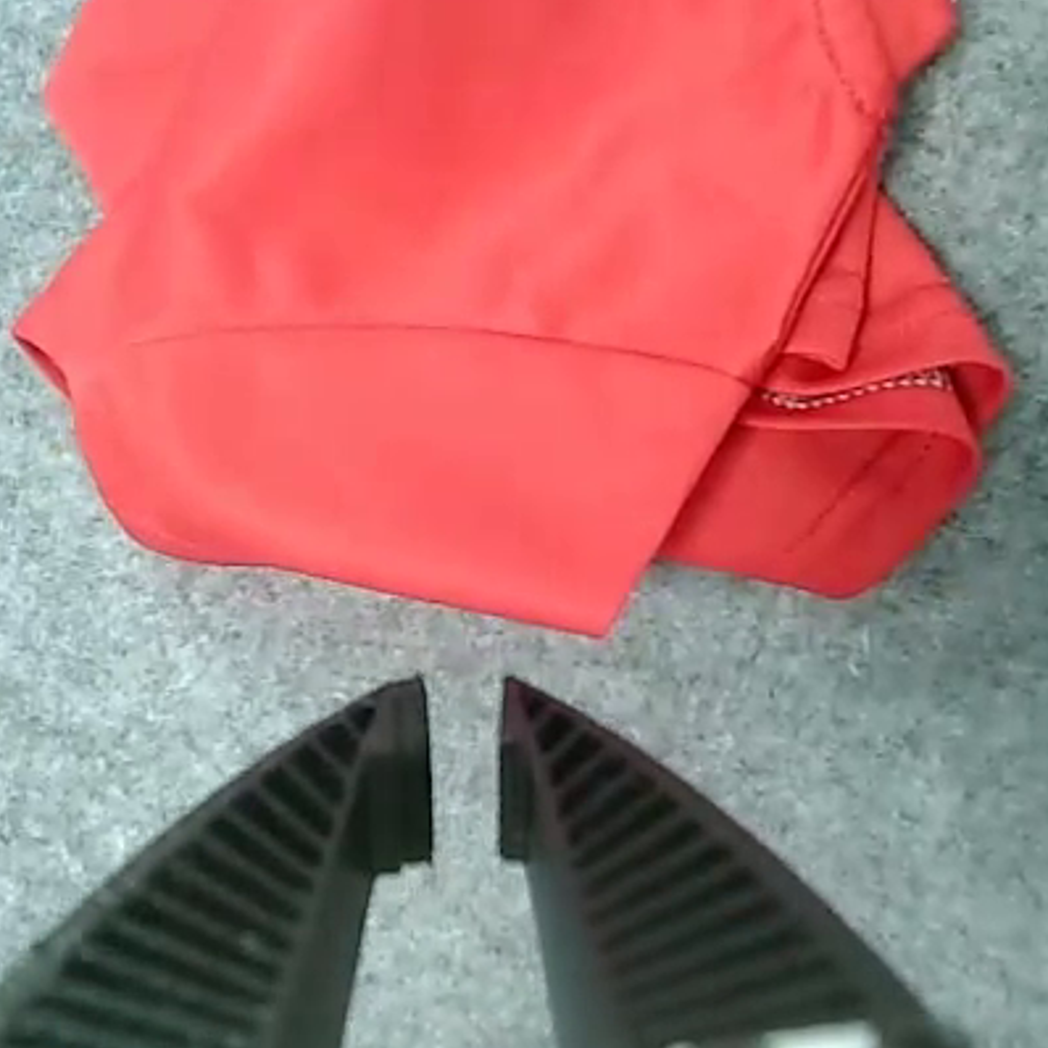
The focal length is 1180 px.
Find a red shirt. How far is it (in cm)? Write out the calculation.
Pixel: (504, 222)
Edges: (72, 255), (933, 255)
Size in the image = 933 - 72 = 861 px
True size ≈ 17.0 cm
Depth = focal length × true size / size in the image = 1180 × 17.0 / 861 = 23.3 cm
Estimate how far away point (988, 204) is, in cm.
23.0
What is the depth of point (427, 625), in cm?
24.8
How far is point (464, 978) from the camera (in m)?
0.24
